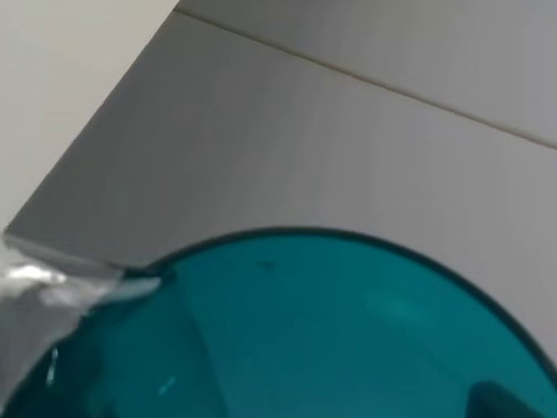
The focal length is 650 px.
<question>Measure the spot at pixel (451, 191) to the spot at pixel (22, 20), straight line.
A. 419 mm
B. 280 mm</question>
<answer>B</answer>
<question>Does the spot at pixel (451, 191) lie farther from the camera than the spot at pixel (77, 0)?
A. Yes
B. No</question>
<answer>A</answer>
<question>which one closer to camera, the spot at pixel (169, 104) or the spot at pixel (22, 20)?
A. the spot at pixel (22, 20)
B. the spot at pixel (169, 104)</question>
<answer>A</answer>
